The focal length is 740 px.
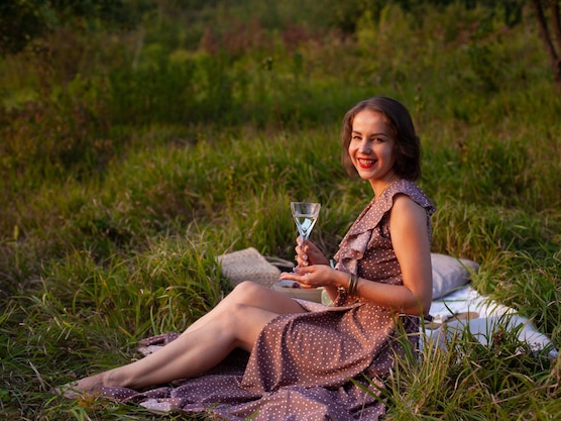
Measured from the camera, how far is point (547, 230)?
5.10 metres

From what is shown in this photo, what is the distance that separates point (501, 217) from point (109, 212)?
284 cm

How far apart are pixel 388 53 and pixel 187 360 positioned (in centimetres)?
694

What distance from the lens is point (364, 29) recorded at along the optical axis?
1209cm

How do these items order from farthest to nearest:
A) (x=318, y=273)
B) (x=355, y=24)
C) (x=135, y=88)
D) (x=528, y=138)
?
1. (x=355, y=24)
2. (x=135, y=88)
3. (x=528, y=138)
4. (x=318, y=273)

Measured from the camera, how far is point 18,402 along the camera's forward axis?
3.33 m

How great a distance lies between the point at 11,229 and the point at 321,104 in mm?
3825

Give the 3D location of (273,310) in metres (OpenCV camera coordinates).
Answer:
(-0.03, 0.47, 3.45)

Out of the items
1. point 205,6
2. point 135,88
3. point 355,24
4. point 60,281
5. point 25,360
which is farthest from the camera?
point 205,6

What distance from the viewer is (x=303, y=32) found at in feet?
43.1

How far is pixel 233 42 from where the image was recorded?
12665 millimetres

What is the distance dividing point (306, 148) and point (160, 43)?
7815 millimetres

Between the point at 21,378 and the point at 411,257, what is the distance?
1.97 meters

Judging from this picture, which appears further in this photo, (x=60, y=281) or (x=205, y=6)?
(x=205, y=6)

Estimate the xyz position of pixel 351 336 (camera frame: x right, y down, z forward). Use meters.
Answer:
(0.30, 0.53, 3.13)

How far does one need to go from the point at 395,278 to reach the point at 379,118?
0.66 m

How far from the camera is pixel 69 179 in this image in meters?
6.49

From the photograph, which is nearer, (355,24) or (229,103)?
(229,103)

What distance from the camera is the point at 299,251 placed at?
306 cm

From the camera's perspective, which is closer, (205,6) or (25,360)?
(25,360)

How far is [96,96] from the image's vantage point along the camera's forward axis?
26.1 feet

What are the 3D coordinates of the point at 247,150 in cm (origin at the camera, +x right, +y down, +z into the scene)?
(-27, -49, 606)

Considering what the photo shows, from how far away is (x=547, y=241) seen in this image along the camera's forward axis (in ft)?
16.0
